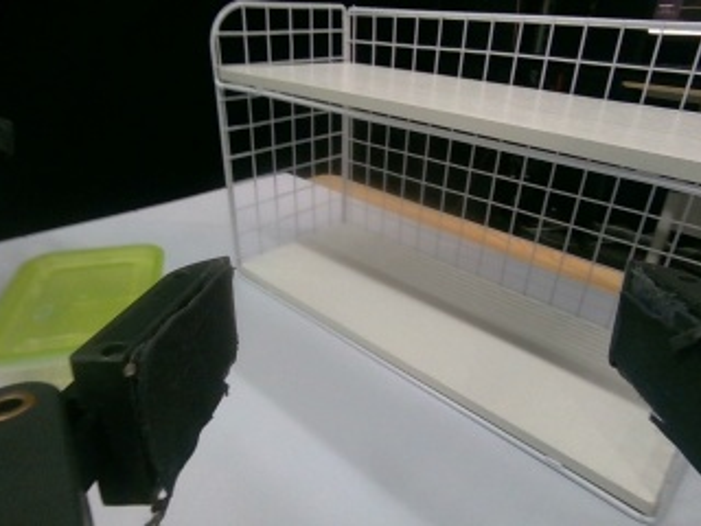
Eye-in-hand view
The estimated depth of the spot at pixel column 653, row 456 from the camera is 28.1 cm.
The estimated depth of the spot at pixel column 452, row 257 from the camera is 50.7 cm.
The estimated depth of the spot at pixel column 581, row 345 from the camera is 37.8 cm.
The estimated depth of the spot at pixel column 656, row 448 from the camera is 28.7 cm.
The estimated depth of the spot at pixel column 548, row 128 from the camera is 24.9 cm.
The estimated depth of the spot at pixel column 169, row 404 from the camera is 7.2 cm.
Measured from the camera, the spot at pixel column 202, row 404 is 8.3 cm away.
